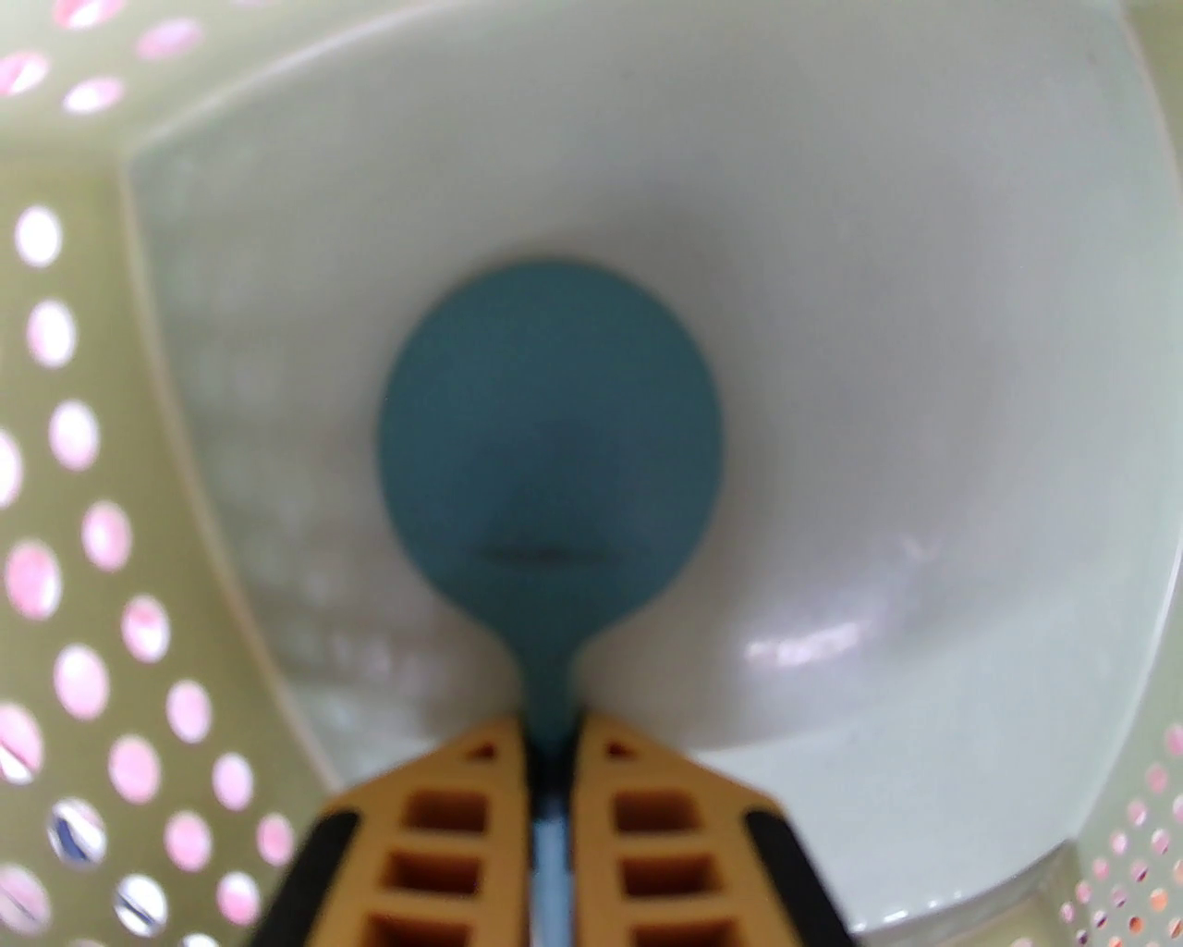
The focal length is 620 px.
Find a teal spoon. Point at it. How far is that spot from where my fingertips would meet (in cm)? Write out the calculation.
Where the fingertips would meet: at (569, 752), depth ≈ 9.0 cm
Teal spoon: at (550, 451), depth ≈ 6.8 cm
Ahead = object depth - fingertip depth = 6.8 - 9.0 = -2.2 cm
Right of the fingertips ≈ -0.3 cm
Down from the fingertips ≈ -4.8 cm
Distance = sqrt(ahead^2 + right^2 + down^2) = sqrt((-2.2)^2 + (-0.3)^2 + (-4.8)^2) = 5.3 cm
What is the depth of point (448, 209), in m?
0.075
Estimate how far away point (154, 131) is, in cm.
7.1
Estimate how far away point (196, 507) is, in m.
0.087
